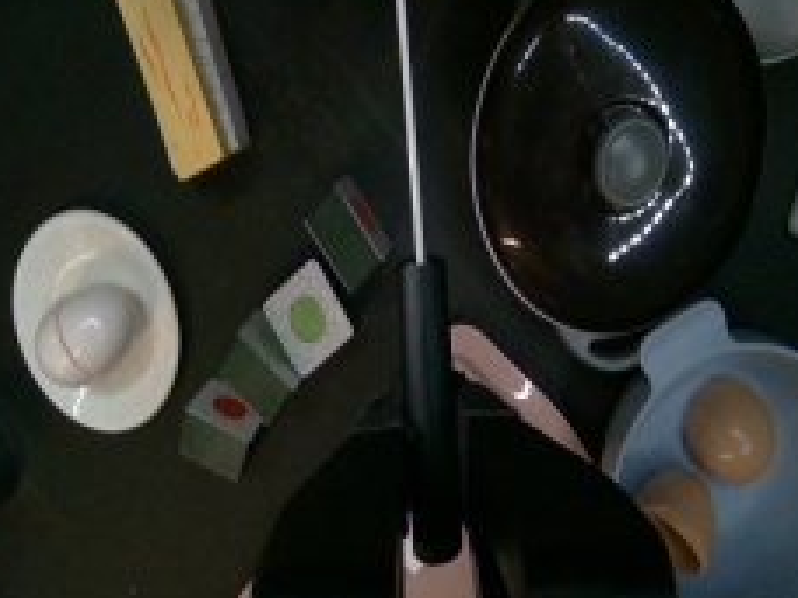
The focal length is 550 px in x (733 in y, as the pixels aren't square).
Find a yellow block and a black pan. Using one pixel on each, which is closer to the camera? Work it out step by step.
Yellow block: at (173, 54), depth ≈ 25.7 cm
Black pan: at (621, 124), depth ≈ 20.1 cm
Comparison: 20.1 < 25.7
Closer: black pan
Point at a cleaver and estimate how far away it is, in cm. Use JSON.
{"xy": [421, 316], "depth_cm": 11.3}
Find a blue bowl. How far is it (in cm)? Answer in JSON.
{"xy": [778, 543], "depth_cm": 29.0}
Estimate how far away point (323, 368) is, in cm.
31.9
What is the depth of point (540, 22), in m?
0.21
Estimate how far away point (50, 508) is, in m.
0.36
